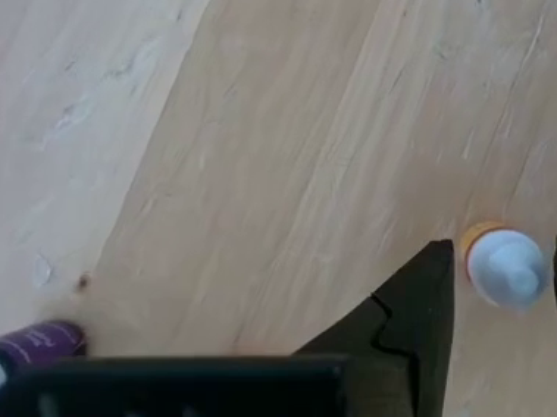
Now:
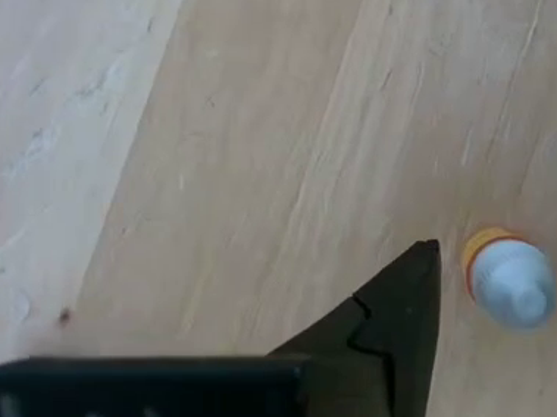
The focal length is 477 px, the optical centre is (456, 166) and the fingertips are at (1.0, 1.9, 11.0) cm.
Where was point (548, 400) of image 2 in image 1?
[534, 376]
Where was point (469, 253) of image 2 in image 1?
[468, 241]
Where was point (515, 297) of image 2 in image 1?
[510, 276]
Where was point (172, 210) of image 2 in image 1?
[191, 188]
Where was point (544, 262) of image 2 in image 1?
[536, 249]
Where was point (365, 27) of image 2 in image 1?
[380, 29]
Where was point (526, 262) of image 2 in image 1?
[520, 248]
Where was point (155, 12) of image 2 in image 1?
[183, 4]
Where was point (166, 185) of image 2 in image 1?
[187, 164]
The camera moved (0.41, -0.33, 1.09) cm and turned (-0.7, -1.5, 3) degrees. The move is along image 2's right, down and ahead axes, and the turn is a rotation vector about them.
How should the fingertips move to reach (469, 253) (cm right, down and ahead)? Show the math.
Match in image 1: (468, 241)
Lens distortion: small
Corrected for the turn = (468, 241) rotated by (0.7, 1.5, -3) degrees = (484, 234)
Disparity in y = 234 − 253 = -19 px
Pixels from centre = 234 − 166 = 68 px
Depth = (focal length × move down − pixels from centre × move ahead) / disparity = (477 × (-0.33) − 68 × 1.09) / (-19) = (-157.41 − 74.12) / (-19) = -231.53 / (-19) = 12.2 cm
Right of the camera = (x − centre x) × depth / focal length = (469 − 456) × 12.2 / 477 = 0.3 cm
Down from the camera = (y − centre y) × depth / focal length = (253 − 166) × 12.2 / 477 = 2.2 cm
From the fingertips = (right, down, depth) − fingertips = (0.3, 2.2, 12.2) − (1.0, 1.9, 11.0) = (-0.7, 0.3, 1.2) cm
Between the fingers? maybe
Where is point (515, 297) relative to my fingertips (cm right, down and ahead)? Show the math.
Match in image 1: (510, 276)
Lens distortion: small
Corrected for the turn = (510, 276) rotated by (0.7, 1.5, -3) degrees = (528, 267)
Disparity in y = 267 − 297 = -30 px
Pixels from centre = 267 − 166 = 101 px
Depth = (focal length × move down − pixels from centre × move ahead) / disparity = (477 × (-0.33) − 101 × 1.09) / (-30) = (-157.41 − 110.09) / (-30) = -267.5 / (-30) = 8.9 cm
Right of the camera = (x − centre x) × depth / focal length = (515 − 456) × 8.9 / 477 = 1.1 cm
Down from the camera = (y − centre y) × depth / focal length = (297 − 166) × 8.9 / 477 = 2.4 cm
From the fingertips = (right, down, depth) − fingertips = (1.1, 2.4, 8.9) − (1.0, 1.9, 11.0) = (0.1, 0.5, -2.1) cm
Between the fingers? yes
